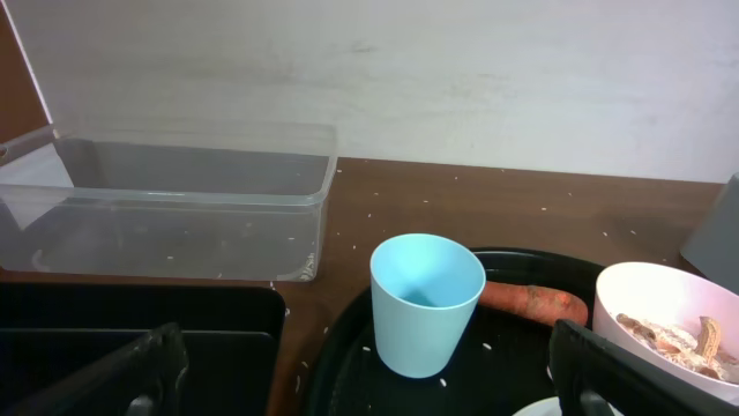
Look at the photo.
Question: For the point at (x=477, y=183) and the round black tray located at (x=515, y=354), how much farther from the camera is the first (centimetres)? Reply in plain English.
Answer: It's 27.6 cm farther away.

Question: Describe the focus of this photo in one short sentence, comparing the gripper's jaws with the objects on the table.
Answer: The objects on the table are fairly sharp, while the gripper's jaws at the bottom edge are blurry.

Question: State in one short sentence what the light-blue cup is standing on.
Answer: The light-blue cup is standing on a round black tray.

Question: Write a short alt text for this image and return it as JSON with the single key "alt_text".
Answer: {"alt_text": "A dark wooden table with a clear plastic container, black trays, a light-blue cup, a carrot and a pale pink bowl, seen from a robot gripper's camera."}

